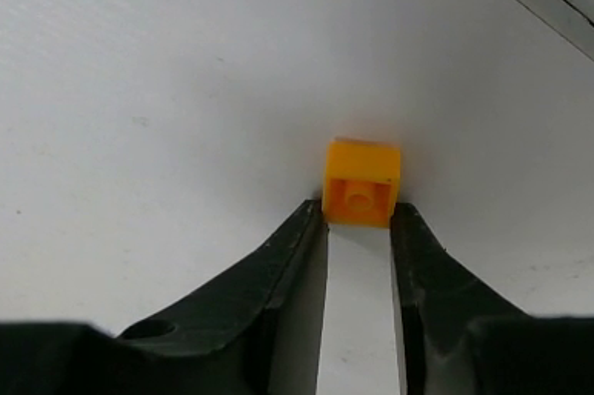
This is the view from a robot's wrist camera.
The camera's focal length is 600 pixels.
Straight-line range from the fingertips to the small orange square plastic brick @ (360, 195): 0.015 m.
